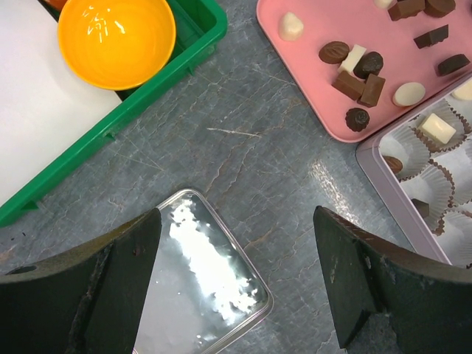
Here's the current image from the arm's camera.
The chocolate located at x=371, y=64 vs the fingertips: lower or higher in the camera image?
higher

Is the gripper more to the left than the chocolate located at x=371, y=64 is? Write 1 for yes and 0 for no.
1

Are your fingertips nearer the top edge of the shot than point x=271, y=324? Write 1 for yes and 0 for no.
1

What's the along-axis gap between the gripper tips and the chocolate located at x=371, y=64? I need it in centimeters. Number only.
24.7

